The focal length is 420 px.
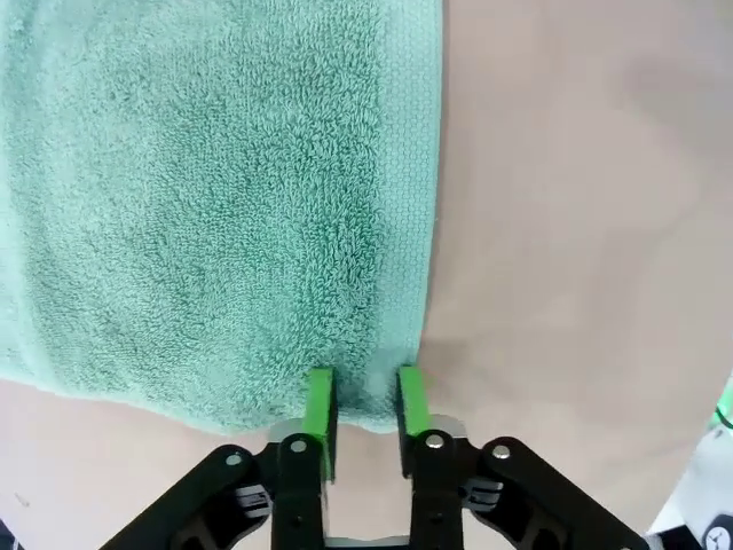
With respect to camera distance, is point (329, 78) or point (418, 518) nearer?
point (418, 518)

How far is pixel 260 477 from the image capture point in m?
0.096

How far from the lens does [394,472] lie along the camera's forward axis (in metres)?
0.174

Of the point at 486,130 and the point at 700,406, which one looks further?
the point at 700,406

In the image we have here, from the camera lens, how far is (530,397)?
0.513 feet

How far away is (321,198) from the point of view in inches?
5.27

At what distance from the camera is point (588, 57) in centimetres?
11.0

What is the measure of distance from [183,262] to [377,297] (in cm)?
7.2

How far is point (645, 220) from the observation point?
0.420 ft

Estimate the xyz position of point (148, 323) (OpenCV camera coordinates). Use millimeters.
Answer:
(-89, 17, 155)

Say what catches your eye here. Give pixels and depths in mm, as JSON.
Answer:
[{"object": "towel", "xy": [219, 195], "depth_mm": 134}]

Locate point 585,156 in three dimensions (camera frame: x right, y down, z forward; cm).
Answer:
(7.4, -4.2, 12.2)

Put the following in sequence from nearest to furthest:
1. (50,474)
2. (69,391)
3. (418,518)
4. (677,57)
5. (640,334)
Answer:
(418,518) → (677,57) → (640,334) → (69,391) → (50,474)

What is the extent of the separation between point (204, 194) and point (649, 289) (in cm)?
17.1

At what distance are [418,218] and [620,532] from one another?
4.23 inches

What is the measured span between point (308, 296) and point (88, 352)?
0.375 feet

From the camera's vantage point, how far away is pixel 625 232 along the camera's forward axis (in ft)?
0.428

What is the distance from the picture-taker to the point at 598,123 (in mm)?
118
